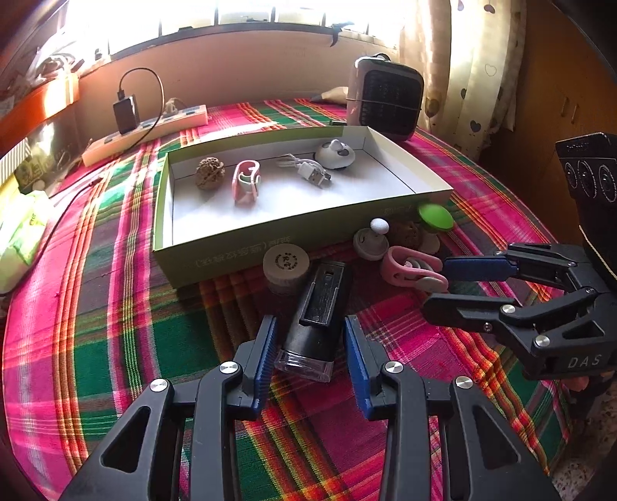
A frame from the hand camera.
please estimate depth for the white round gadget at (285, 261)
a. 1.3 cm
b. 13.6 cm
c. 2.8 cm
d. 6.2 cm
b. 13.6 cm
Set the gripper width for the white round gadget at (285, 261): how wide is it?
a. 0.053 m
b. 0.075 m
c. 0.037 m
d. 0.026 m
d. 0.026 m
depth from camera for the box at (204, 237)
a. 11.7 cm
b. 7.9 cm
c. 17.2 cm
a. 11.7 cm
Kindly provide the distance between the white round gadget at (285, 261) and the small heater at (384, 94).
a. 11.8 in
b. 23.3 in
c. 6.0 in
a. 11.8 in
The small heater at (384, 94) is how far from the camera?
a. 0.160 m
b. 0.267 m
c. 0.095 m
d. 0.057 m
b. 0.267 m
